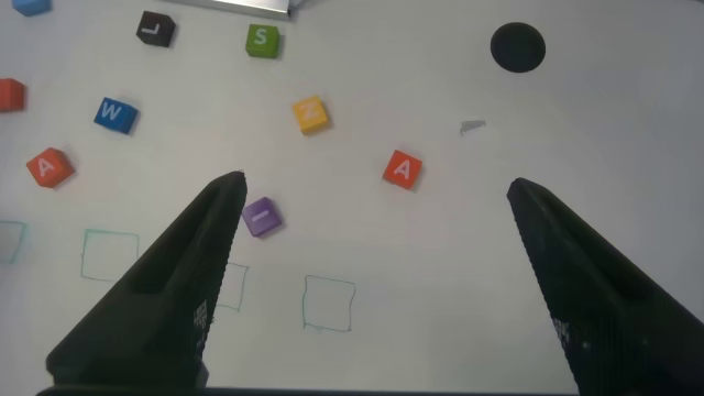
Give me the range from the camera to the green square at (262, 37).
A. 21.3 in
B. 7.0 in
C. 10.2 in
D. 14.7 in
D. 14.7 in
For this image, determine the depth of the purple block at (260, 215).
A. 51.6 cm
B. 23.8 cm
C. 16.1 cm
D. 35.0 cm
D. 35.0 cm
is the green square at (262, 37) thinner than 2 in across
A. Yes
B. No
A. Yes
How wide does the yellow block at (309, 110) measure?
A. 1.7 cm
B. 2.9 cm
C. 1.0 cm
B. 2.9 cm
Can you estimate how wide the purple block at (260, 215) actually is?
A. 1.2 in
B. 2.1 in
A. 1.2 in
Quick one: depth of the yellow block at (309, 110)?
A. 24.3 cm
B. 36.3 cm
B. 36.3 cm
